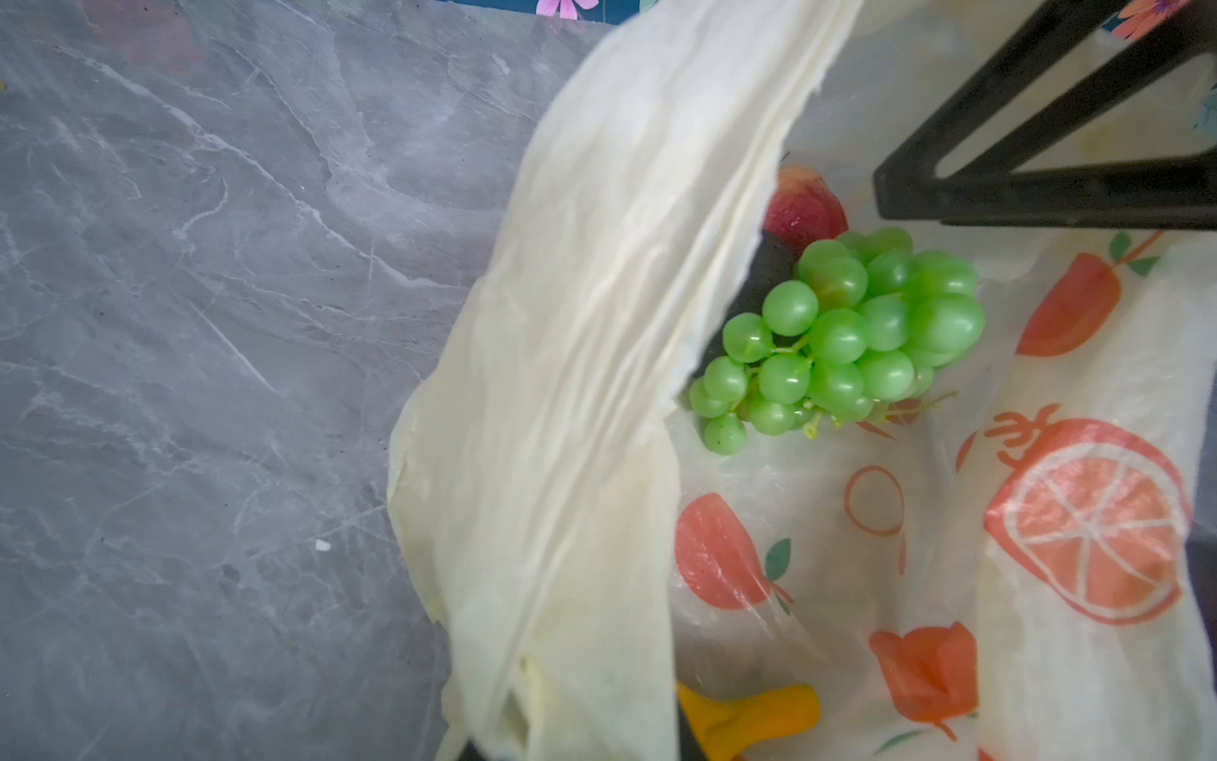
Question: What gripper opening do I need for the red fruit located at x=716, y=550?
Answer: 3.5 cm

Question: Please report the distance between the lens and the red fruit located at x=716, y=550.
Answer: 18.2 cm

